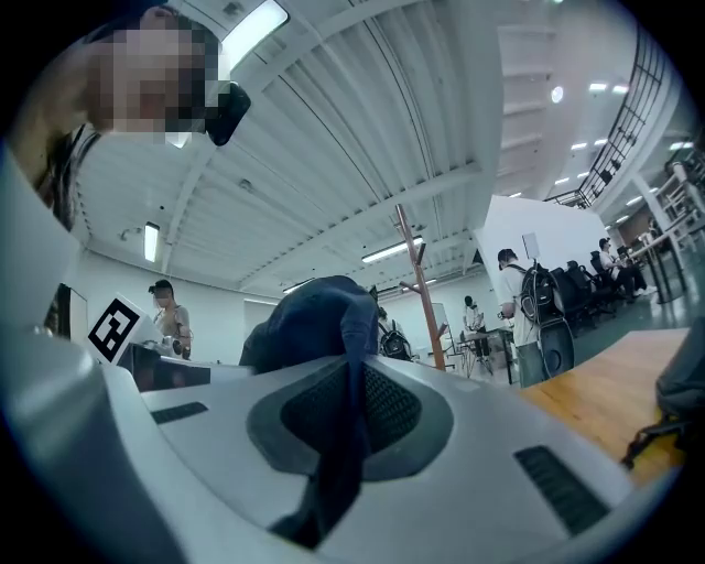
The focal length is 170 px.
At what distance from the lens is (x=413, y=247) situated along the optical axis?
0.656 m

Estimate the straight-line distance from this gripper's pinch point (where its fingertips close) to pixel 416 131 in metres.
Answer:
2.109

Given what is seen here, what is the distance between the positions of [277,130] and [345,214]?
1465mm

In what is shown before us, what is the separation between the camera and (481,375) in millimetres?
2539

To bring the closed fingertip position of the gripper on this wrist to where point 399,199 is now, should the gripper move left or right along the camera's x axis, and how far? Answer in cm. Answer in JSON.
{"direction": "right", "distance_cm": 64.0}

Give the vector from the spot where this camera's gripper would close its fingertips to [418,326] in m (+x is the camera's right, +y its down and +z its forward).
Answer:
(2.525, 1.862, 6.017)

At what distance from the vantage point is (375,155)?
5.266 feet

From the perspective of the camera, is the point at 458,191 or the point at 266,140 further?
the point at 458,191

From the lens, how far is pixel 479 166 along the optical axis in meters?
1.607

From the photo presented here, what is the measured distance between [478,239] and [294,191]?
11.227 feet

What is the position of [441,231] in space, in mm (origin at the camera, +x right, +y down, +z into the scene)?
(1880, -983, 3270)

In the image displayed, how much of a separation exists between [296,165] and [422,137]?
1407 millimetres

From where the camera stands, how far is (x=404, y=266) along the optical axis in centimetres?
481.3

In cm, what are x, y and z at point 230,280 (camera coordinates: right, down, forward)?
(-335.9, 7.5, 395.9)

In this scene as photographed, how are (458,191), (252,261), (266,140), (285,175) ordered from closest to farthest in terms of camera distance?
1. (266,140)
2. (285,175)
3. (458,191)
4. (252,261)

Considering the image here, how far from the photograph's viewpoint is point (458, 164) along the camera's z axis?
1729 millimetres

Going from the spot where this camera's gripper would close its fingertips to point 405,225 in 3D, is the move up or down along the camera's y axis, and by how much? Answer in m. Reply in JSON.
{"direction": "up", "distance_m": 0.284}

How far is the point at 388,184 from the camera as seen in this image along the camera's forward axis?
201.5 cm

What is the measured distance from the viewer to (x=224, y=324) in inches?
143.79

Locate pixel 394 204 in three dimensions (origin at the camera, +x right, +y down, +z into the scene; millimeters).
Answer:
(577, -1025, 2180)

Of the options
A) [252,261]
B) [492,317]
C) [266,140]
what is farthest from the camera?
[492,317]

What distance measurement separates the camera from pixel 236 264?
10.810 ft

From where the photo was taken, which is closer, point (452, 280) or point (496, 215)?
point (496, 215)

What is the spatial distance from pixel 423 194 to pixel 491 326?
18.990 feet

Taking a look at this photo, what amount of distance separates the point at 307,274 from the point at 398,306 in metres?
4.003

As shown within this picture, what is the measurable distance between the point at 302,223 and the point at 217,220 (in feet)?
4.363

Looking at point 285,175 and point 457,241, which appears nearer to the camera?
point 285,175
